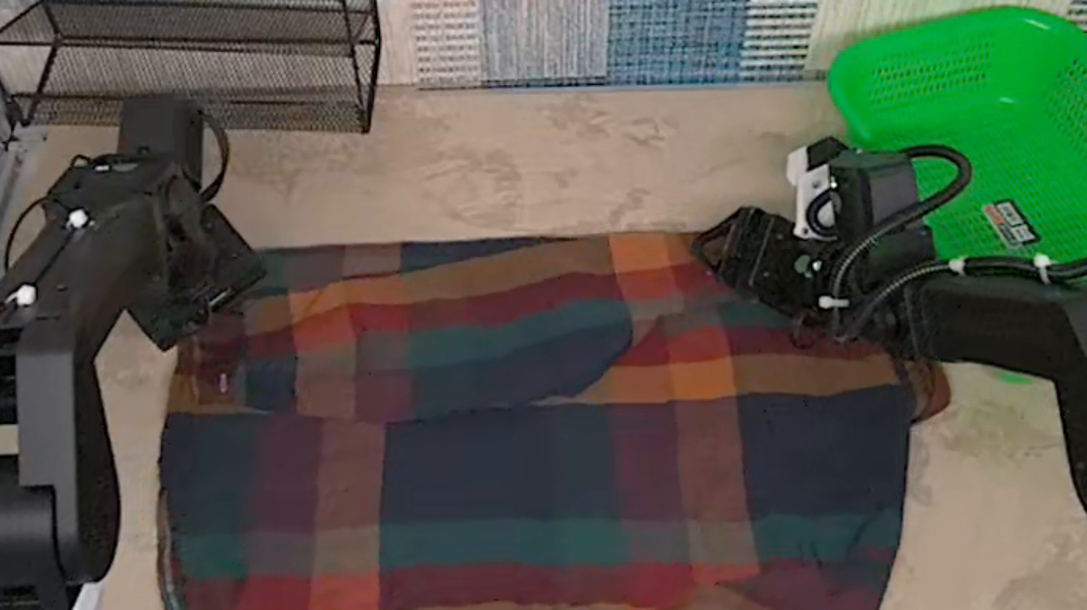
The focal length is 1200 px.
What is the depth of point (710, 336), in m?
1.032
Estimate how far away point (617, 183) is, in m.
1.167
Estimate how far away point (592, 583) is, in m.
0.888
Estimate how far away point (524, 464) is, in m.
0.968
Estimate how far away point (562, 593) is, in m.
0.874
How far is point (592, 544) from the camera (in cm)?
91.7
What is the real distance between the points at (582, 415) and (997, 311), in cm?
38.8
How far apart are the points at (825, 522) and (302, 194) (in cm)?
57.4
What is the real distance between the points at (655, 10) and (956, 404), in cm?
47.9
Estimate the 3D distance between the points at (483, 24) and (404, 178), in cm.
17.8
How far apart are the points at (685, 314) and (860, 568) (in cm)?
25.4
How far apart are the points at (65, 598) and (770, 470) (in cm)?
57.2
